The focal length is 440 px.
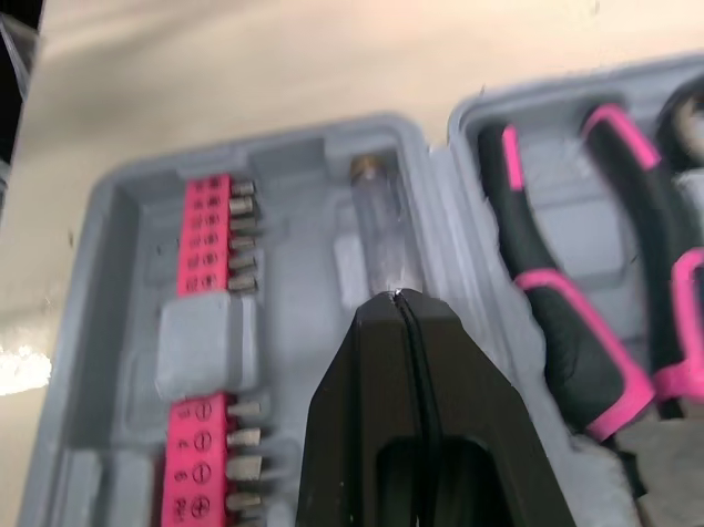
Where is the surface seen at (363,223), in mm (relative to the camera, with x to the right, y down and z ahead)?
(4, -13, 144)

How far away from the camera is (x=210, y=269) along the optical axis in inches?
5.44

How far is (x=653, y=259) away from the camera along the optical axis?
12.2cm

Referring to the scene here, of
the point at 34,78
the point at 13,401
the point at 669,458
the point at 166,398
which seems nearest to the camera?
the point at 669,458

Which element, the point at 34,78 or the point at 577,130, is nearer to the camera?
the point at 577,130

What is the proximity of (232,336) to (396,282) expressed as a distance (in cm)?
5.0

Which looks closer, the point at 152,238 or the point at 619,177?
the point at 619,177

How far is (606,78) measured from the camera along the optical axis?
14.9 centimetres

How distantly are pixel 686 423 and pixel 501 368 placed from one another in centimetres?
4.3

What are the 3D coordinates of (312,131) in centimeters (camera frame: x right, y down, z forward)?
(-1.4, -4.7, 15.6)

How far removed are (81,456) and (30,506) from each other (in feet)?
0.05

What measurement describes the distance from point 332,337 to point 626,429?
0.08 meters

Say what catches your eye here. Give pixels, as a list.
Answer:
- clear screwdriver (384, 235)

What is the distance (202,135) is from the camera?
0.19 m

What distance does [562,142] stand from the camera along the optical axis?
15.0 cm

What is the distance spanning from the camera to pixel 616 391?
0.341 feet

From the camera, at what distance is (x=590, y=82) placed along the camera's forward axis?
150mm

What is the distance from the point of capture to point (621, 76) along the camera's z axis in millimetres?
149
